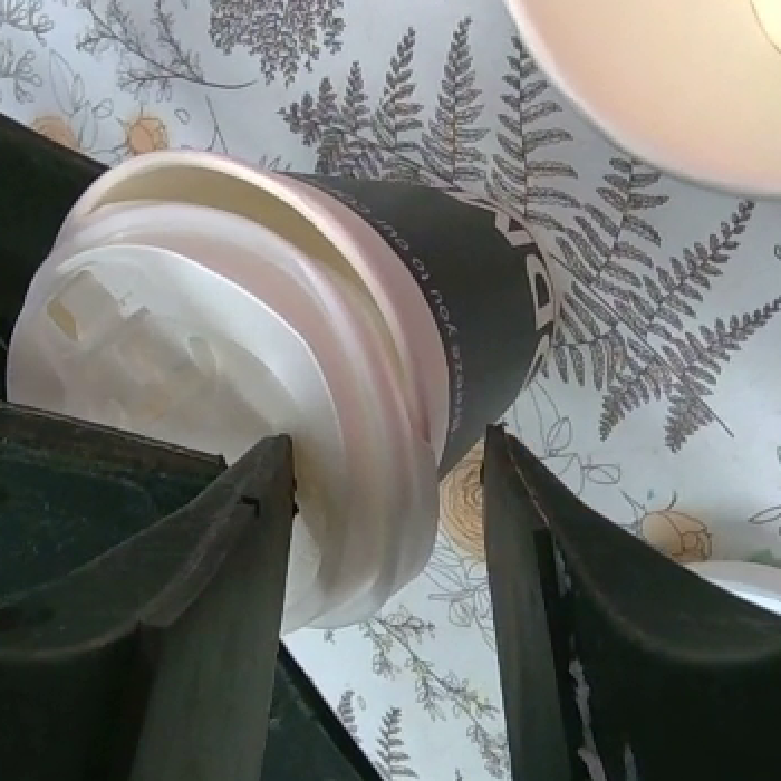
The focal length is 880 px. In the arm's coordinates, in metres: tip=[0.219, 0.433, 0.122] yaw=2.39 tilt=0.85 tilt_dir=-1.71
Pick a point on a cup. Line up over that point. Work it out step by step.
Cup: at (219, 302)
Spot straight below the gripper: (387, 452)
Gap right in the picture ≈ -0.024 m
Gap up in the picture ≈ 0.026 m
Picture right, in the arm's axes = (cos(yaw), sin(yaw)) = (cos(2.39), sin(2.39)) = (-0.731, 0.683)
Picture up, in the arm's axes = (-sin(yaw), cos(yaw)) = (-0.683, -0.731)
Move = gap right · picture right + gap up · picture up = -0.024 · (-0.731, 0.683) + 0.026 · (-0.683, -0.731) = (0.000, -0.035) m
Target = tip + move = (0.219, 0.433) + (0.000, -0.035) = (0.219, 0.398) m
Length of the move = √(0.000² + (-0.035)²) = 0.035 m
Lined up already (within 0.02 m)? 0.035 ≥ 0.02, so no
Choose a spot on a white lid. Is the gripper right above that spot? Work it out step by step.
White lid: at (139, 335)
Spot straight below the gripper: (387, 452)
Gap right in the picture ≈ -0.043 m
Gap up in the picture ≈ 0.018 m
Picture right, in the arm's axes = (cos(yaw), sin(yaw)) = (cos(2.39), sin(2.39)) = (-0.731, 0.683)
Picture up, in the arm's axes = (-sin(yaw), cos(yaw)) = (-0.683, -0.731)
Move = gap right · picture right + gap up · picture up = -0.043 · (-0.731, 0.683) + 0.018 · (-0.683, -0.731) = (0.019, -0.043) m
Target = tip + move = (0.219, 0.433) + (0.019, -0.043) = (0.238, 0.390) m
Length of the move = √(0.019² + (-0.043)²) = 0.047 m
Lined up (within 0.02 m)? 0.047 ≥ 0.02, so no
